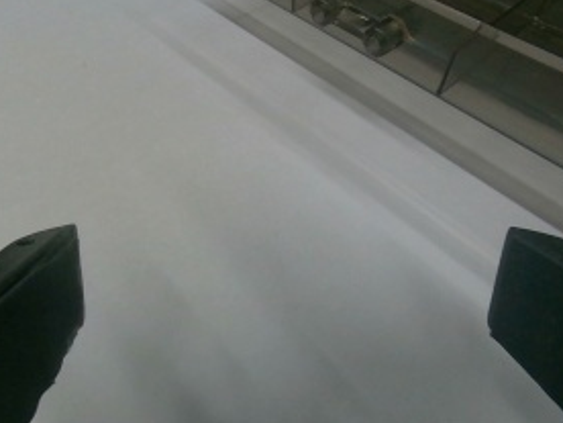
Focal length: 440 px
Using depth, how far is the spot at (223, 411) from the spot at (302, 31)?
~193 mm
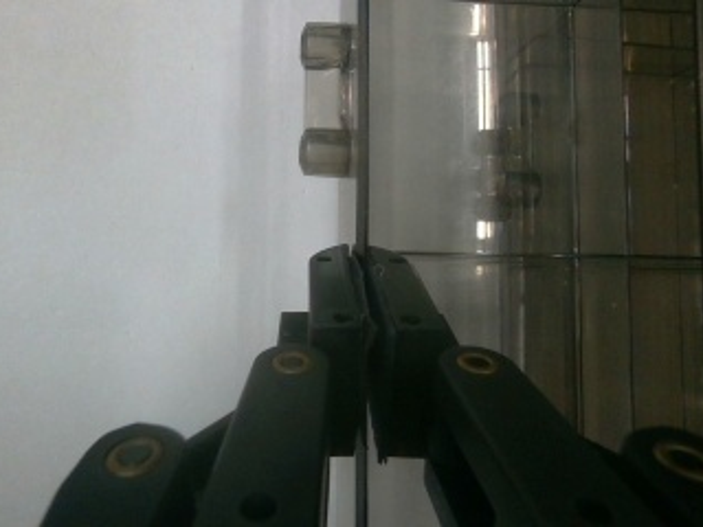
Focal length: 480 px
Using depth, how far is the spot at (497, 229) from the spot at (34, 453)?
~164 mm
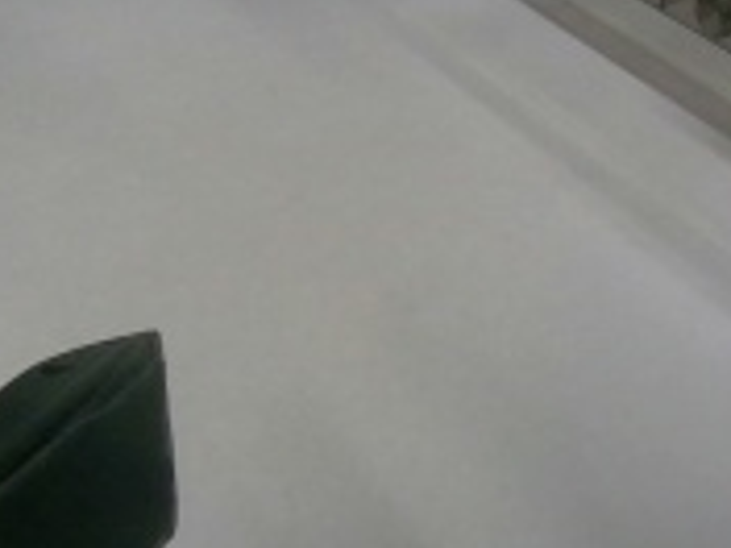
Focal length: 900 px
Using depth, how far is the spot at (417, 51) from the spot at (550, 483)?
~140 mm
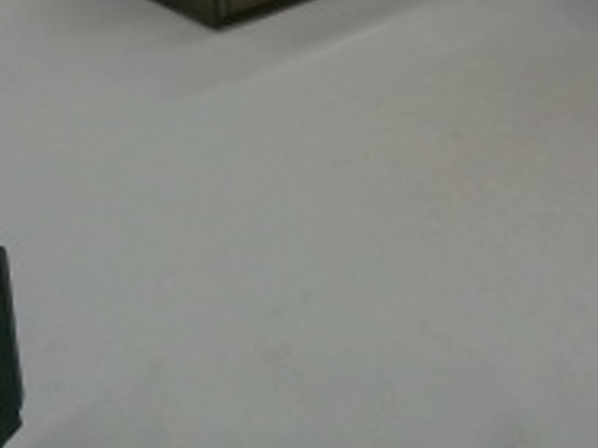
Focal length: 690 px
Using depth, how far is the spot at (369, 171) from the spot at (135, 267)?
~90 mm
